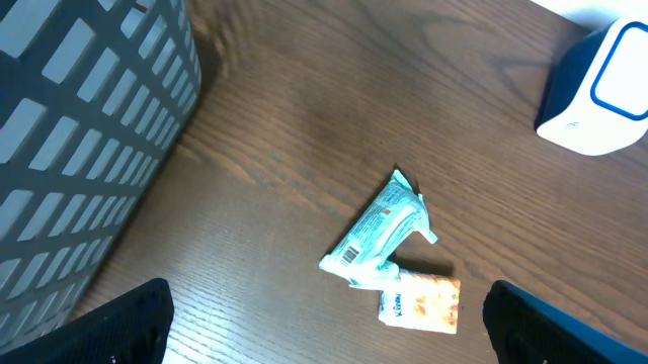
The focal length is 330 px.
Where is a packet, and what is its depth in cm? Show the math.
Position in the image: (395, 216)
Endpoints: (349, 285), (422, 196)
Size in pixels = √((422 - 349)² + (285 - 196)²) = 115 px
Physical size ≈ 11.6 cm
Depth = focal length × physical size / size in pixels = 330 × 11.6 / 115 = 33.3 cm
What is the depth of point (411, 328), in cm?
32.3
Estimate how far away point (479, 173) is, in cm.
37.8
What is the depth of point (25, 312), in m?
0.195
